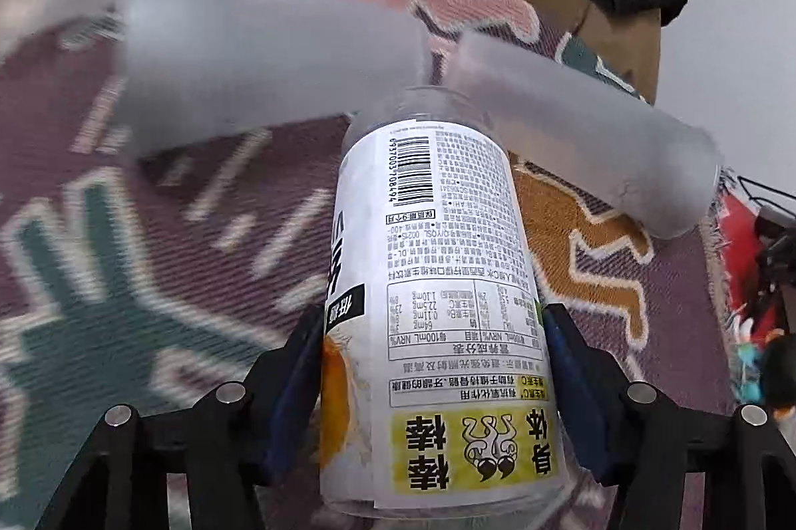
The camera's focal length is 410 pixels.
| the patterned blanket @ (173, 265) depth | 14 cm. |
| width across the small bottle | 5 cm. |
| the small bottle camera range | 7 cm. |
